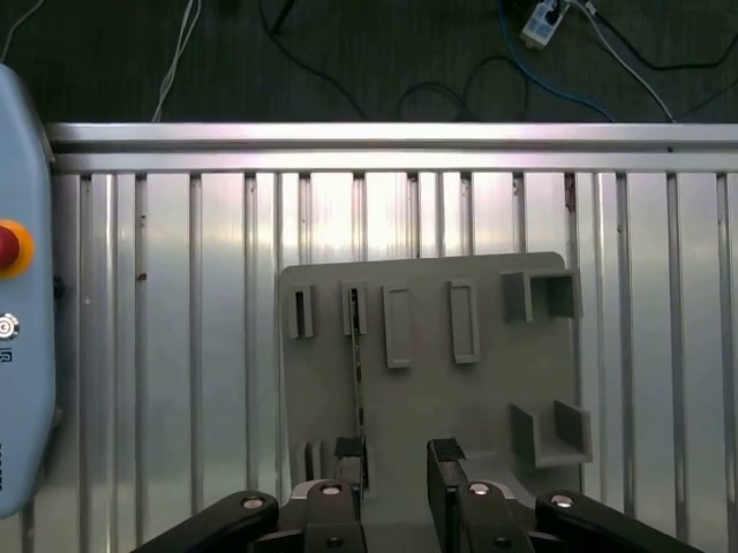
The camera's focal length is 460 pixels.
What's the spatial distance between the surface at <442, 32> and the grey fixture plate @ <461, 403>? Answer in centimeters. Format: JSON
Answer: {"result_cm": 113.7}
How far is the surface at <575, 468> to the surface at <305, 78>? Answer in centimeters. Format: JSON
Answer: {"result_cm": 110.5}
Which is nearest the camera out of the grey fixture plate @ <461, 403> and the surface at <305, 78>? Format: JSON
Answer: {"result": "grey fixture plate @ <461, 403>"}
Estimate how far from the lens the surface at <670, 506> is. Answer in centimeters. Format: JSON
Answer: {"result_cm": 33.6}
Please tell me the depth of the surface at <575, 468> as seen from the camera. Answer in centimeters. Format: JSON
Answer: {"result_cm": 32.9}
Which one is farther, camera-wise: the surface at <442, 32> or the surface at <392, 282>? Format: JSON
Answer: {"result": "surface at <442, 32>"}
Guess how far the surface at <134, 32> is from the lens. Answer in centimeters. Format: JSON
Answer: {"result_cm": 115.6}
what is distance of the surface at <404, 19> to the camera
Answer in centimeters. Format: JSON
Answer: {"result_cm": 117.9}
